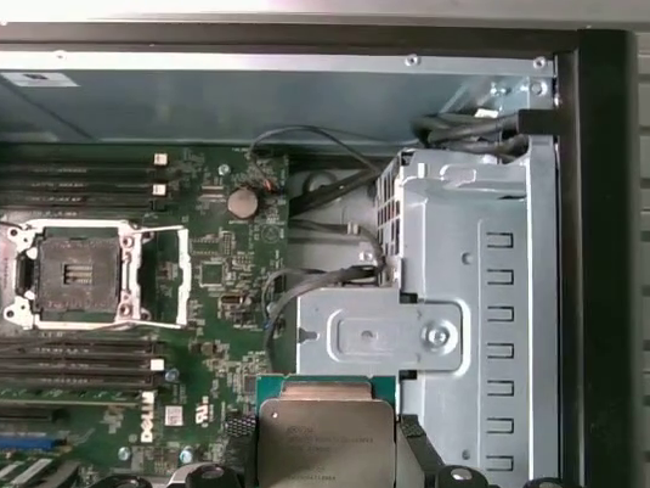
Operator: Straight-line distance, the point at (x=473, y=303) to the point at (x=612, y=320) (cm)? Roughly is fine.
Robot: around 7 centimetres
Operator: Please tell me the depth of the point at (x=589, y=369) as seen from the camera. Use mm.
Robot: around 184 millimetres
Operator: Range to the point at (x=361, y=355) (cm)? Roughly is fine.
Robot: around 25 centimetres
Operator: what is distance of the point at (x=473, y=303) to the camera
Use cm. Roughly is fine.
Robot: around 25 centimetres
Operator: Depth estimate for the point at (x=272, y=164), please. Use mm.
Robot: around 334 millimetres
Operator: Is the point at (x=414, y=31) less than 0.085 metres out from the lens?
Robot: no
